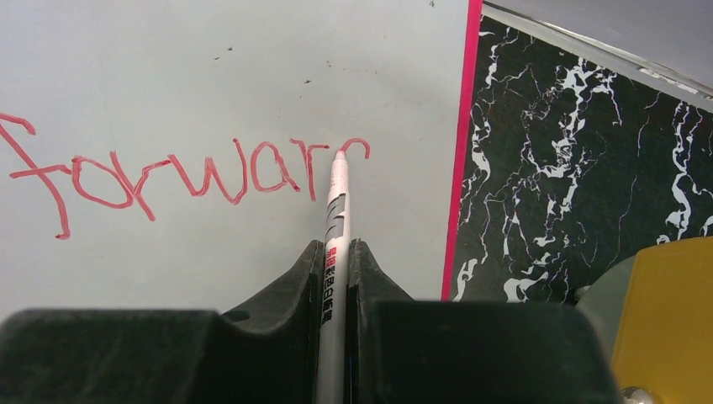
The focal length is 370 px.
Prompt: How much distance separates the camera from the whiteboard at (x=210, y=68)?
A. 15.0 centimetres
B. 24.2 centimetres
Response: A. 15.0 centimetres

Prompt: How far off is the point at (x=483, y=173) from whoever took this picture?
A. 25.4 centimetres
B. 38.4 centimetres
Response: B. 38.4 centimetres

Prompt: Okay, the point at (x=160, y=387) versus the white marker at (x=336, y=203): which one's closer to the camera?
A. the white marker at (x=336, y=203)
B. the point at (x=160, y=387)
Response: B. the point at (x=160, y=387)

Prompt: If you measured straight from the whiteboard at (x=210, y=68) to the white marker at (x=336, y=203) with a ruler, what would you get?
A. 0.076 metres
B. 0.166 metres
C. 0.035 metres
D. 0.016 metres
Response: A. 0.076 metres

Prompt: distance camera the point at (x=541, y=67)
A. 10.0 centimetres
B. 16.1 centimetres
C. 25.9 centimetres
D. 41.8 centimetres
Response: D. 41.8 centimetres

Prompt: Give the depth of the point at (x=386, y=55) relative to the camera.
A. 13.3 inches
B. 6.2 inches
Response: B. 6.2 inches

